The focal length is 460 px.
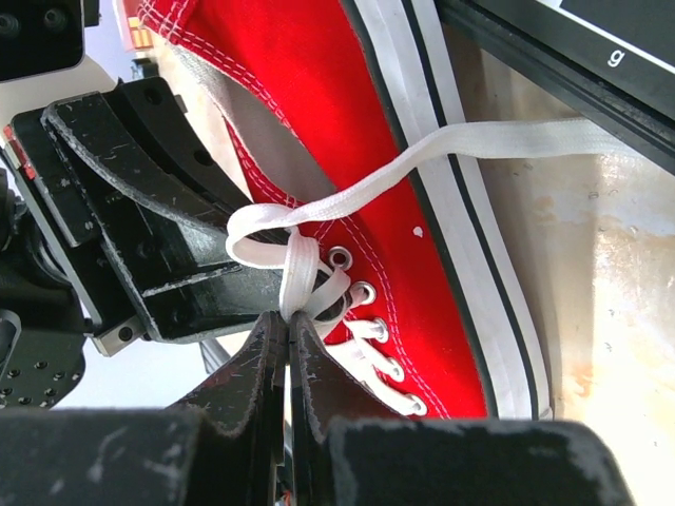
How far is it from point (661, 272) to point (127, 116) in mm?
182

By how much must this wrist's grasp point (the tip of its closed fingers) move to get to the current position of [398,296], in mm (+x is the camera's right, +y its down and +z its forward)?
(36, -7, 5)

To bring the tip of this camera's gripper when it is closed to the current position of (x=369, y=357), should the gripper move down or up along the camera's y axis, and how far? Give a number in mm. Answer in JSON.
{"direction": "down", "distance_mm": 19}

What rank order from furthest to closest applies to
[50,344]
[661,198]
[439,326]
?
[50,344]
[439,326]
[661,198]

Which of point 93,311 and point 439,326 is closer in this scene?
point 439,326

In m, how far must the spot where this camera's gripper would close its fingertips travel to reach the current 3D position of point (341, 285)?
0.022

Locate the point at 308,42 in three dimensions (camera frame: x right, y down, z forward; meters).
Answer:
(-0.008, -0.060, 0.130)

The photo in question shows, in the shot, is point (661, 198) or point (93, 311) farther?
point (93, 311)

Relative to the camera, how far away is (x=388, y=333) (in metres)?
0.166

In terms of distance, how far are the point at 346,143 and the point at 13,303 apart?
0.676ft

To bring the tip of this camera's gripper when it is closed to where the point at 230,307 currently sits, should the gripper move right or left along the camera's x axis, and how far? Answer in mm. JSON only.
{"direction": "left", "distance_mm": 24}

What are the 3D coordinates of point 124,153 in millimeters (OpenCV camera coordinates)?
(-77, -36, 159)

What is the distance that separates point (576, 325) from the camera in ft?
0.504

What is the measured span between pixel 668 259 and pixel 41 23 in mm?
213

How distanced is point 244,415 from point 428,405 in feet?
0.389

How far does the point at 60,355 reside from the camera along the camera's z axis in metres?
0.250

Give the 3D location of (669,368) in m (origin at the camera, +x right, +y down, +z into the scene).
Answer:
(0.092, 0.032, 0.133)

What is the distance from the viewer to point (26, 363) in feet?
0.781

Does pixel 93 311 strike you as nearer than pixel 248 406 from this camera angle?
No

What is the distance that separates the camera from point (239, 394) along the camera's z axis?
0.259 feet

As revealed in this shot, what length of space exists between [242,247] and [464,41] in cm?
10.1

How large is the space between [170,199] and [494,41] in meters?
0.112

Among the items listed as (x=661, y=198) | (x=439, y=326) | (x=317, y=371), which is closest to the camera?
(x=317, y=371)

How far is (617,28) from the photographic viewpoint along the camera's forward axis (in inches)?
3.95

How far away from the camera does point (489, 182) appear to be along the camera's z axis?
16.5 centimetres

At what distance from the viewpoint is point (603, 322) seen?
146 millimetres

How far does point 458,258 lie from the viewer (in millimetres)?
143
